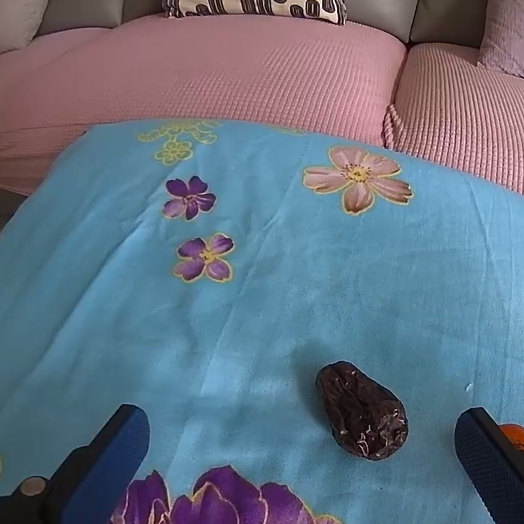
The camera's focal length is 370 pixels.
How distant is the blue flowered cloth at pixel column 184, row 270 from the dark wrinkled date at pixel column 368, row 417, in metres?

0.147

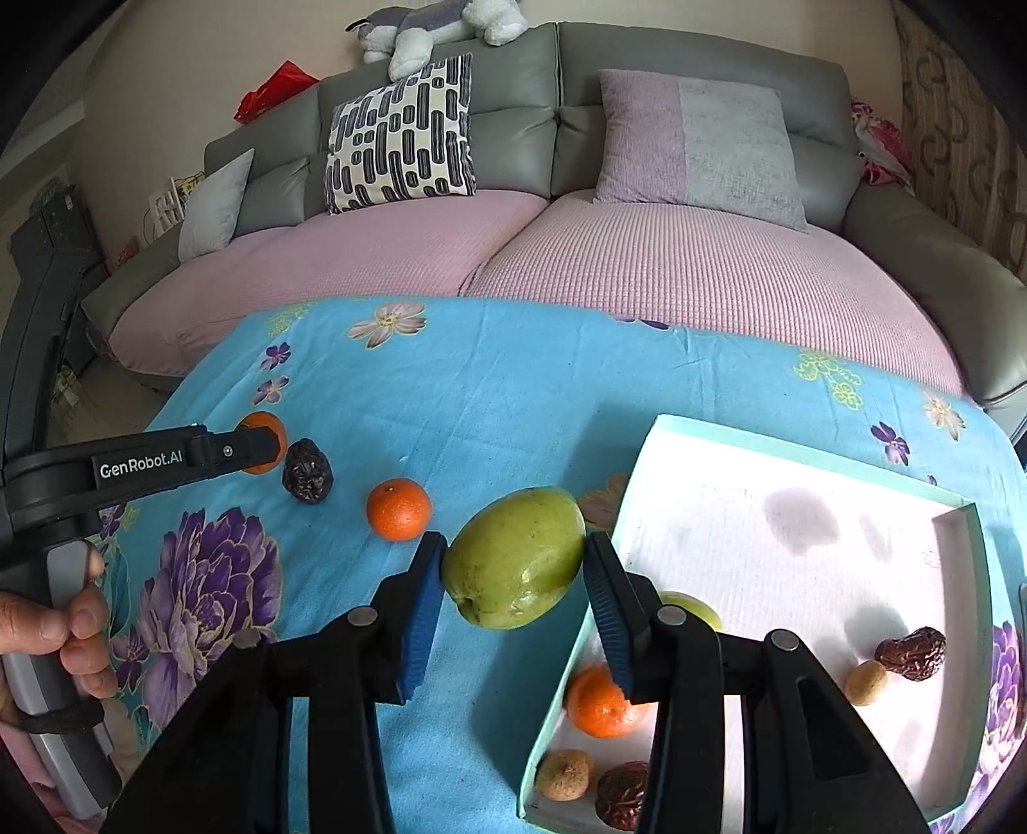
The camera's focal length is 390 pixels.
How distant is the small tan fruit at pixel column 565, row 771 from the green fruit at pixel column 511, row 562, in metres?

0.108

